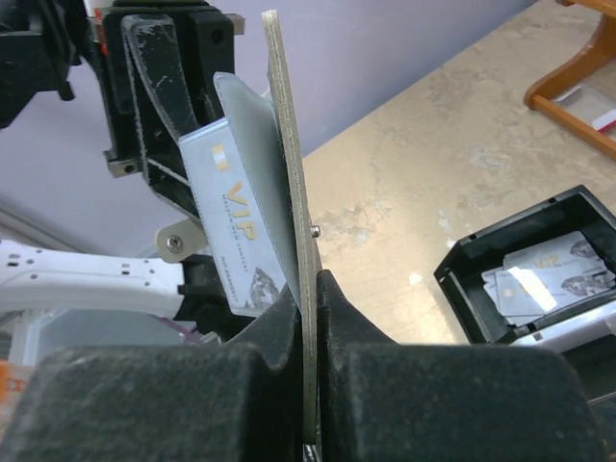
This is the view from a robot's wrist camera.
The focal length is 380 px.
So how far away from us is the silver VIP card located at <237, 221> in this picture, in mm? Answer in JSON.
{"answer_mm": 174}
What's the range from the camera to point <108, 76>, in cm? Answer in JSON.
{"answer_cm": 19.5}
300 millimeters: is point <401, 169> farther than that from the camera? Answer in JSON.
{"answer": true}
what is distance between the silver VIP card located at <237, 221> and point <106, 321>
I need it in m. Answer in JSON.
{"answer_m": 0.696}
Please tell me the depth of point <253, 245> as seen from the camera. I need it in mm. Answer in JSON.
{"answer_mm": 172}
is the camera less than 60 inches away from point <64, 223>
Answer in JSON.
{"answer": true}
